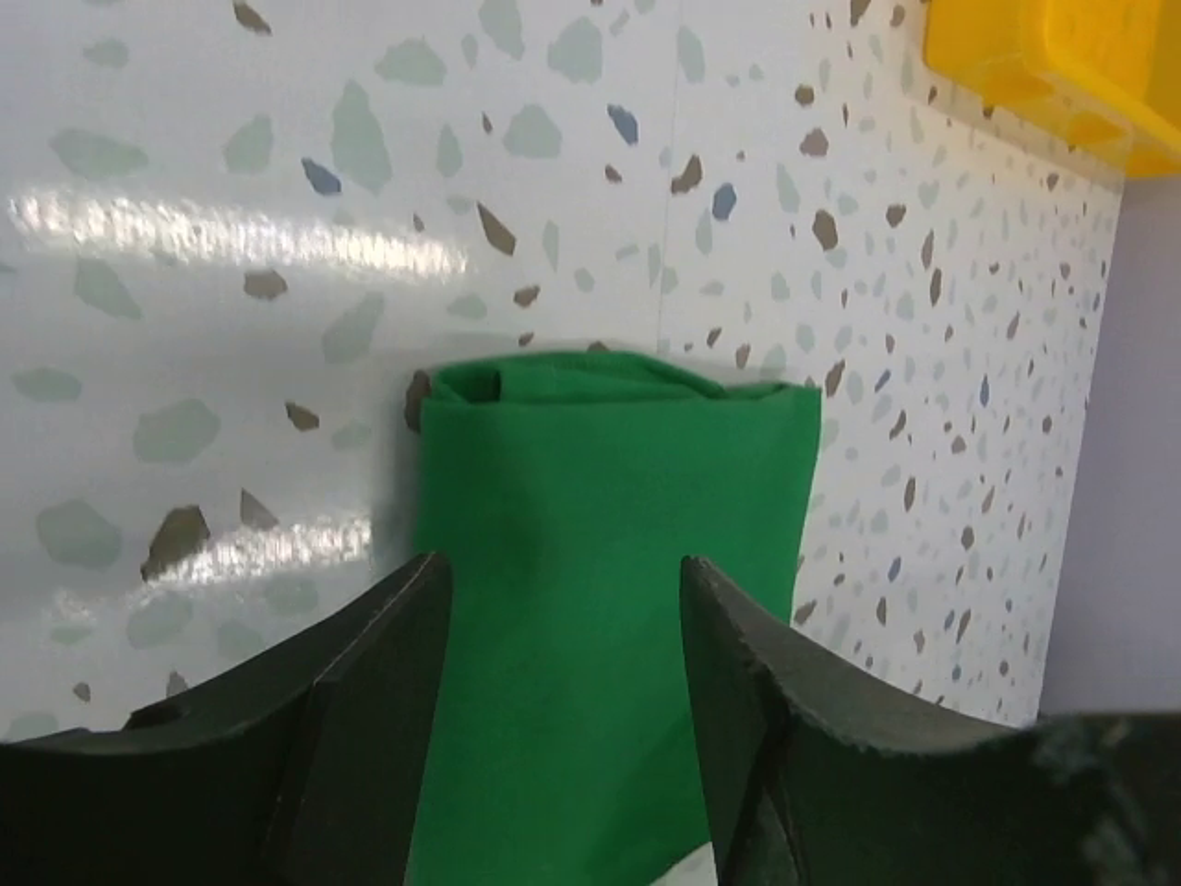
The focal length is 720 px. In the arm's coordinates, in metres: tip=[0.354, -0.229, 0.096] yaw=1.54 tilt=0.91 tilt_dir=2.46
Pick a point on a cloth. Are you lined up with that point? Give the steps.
Cloth: at (580, 471)
Going straight down, the gripper lands at: (424, 506)
Error right in the image ≈ 0.048 m
Error up in the image ≈ 0.005 m
Image right, in the arm's axes = (cos(yaw), sin(yaw)) = (cos(1.54), sin(1.54)) = (0.031, 1.000)
Image up, in the arm's axes = (-sin(yaw), cos(yaw)) = (-1.000, 0.031)
Move = error right * image right + error up * image up = 0.048 * (0.031, 1.000) + 0.005 * (-1.000, 0.031) = (-0.004, 0.048) m
Target = tip + move = (0.354, -0.229) + (-0.004, 0.048) = (0.350, -0.181) m
Distance to move = sqrt((-0.004)^2 + 0.048^2) = 0.048 m
Lined up (within 0.02 m)? 0.048 >= 0.02, so no
